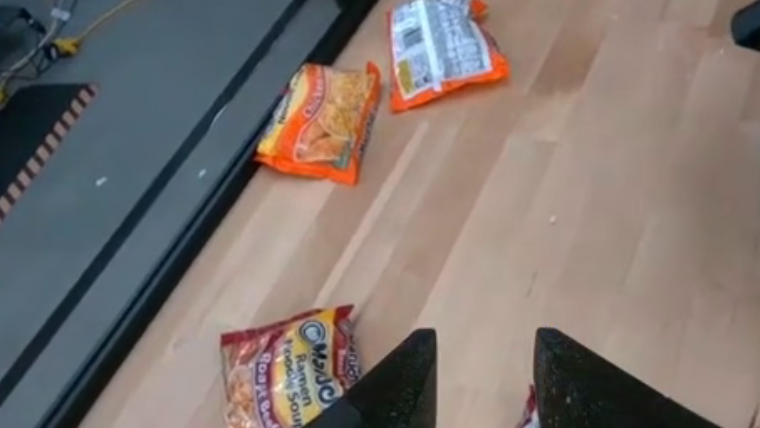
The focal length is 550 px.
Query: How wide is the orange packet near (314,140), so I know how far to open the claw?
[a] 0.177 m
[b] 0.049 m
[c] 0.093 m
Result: [c] 0.093 m
